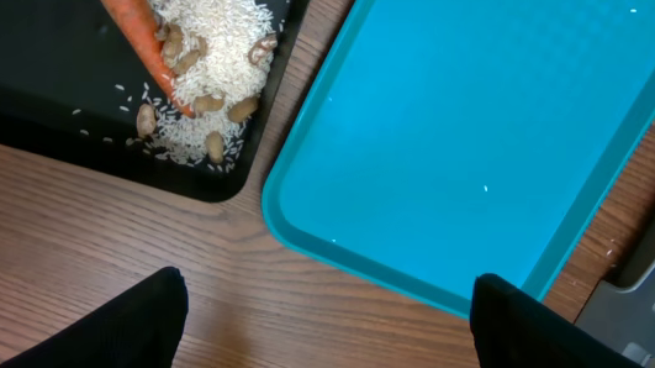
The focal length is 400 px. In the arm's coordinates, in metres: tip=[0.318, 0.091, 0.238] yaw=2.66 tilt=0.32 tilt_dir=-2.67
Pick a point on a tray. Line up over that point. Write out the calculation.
Tray: pixel (524, 30)
Spot straight below the gripper: (273, 129)
Gap right in the picture ≈ 0.218 m
Gap up in the picture ≈ 0.084 m
Picture right, in the arm's axes = (cos(yaw), sin(yaw)) = (cos(2.66), sin(2.66)) = (-0.886, 0.463)
Picture up, in the arm's axes = (-sin(yaw), cos(yaw)) = (-0.463, -0.886)
Move = gap right × picture right + gap up × picture up = 0.218 × (-0.886, 0.463) + 0.084 × (-0.463, -0.886) = (-0.232, 0.027) m
Goal = tip + move = (0.318, 0.091) + (-0.232, 0.027) = (0.086, 0.118) m
Length of the move = √((-0.232)² + 0.027²) = 0.234 m
Lined up before moving (within 0.02 m)? 0.234 ≥ 0.02, so no
